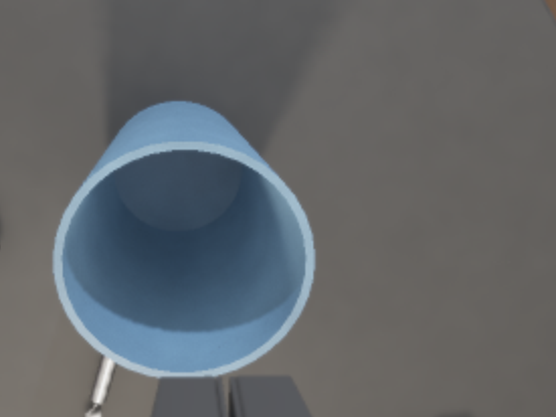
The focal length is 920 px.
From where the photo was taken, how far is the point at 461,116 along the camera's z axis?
0.426 metres

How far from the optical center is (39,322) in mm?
437

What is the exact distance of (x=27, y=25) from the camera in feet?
1.269

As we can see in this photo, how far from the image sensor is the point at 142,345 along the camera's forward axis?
342 mm

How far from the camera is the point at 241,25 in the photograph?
399mm

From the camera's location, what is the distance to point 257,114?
0.414 meters

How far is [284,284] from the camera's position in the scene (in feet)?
1.128

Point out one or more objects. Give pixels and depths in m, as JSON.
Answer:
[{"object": "cup", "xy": [182, 247], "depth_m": 0.412}]
